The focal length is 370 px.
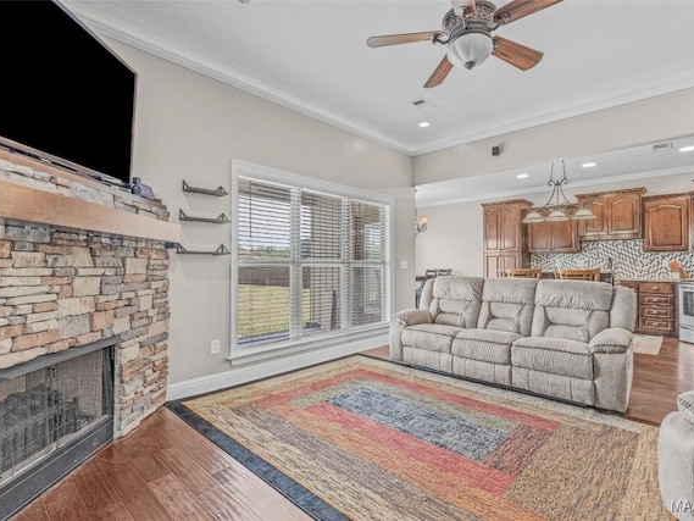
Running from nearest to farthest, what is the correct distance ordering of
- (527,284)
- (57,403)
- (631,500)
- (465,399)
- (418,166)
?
(631,500)
(57,403)
(465,399)
(527,284)
(418,166)

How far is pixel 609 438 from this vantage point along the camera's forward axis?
94.2 inches

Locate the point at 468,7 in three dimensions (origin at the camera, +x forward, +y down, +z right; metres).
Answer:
(2.03, -1.41, 0.68)

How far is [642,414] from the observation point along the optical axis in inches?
109

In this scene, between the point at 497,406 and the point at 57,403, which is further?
the point at 497,406

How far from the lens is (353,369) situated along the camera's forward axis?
4011 millimetres

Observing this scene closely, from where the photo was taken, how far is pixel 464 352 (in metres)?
3.57

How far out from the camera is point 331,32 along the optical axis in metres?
2.91

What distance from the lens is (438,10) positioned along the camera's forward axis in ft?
8.70

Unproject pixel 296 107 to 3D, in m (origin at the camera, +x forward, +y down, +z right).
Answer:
(4.04, -1.67, -0.54)

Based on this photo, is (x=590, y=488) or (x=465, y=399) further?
(x=465, y=399)

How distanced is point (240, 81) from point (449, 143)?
2.93 metres

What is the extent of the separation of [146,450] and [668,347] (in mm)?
6372

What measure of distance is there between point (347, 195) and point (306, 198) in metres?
0.66

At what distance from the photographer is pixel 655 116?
355 cm

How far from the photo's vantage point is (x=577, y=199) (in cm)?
693

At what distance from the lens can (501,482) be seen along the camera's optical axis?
6.37 feet

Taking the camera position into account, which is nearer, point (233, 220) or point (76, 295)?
point (76, 295)

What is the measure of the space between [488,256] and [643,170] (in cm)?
305

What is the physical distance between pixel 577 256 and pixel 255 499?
7.39m

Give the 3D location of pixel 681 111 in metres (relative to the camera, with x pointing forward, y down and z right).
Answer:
(3.43, -1.43, 3.22)

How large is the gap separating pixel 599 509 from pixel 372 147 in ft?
14.5

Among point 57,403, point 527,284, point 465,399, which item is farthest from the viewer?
point 527,284
